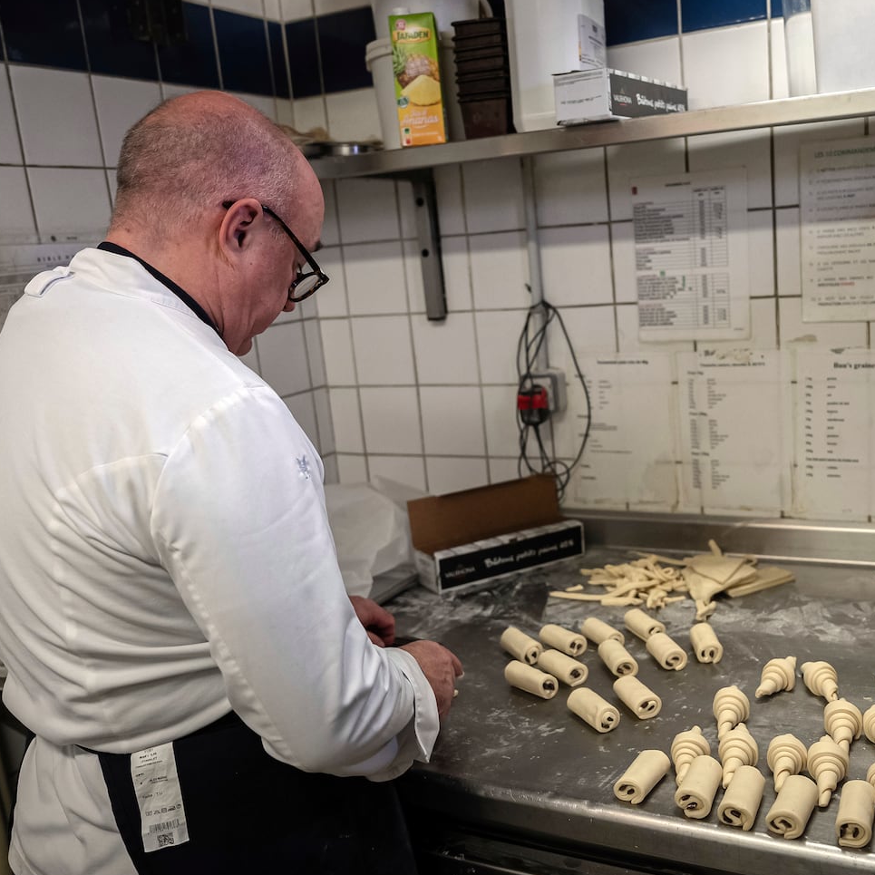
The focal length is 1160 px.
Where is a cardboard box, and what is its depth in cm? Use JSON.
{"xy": [490, 533], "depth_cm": 219.4}
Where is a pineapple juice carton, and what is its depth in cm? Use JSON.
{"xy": [416, 78], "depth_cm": 199.1}
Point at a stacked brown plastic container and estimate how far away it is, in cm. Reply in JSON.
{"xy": [483, 76], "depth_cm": 197.4}
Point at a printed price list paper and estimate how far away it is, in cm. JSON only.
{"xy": [869, 228], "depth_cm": 196.7}
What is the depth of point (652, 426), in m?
2.217
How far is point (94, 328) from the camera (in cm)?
127.2
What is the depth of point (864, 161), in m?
1.946
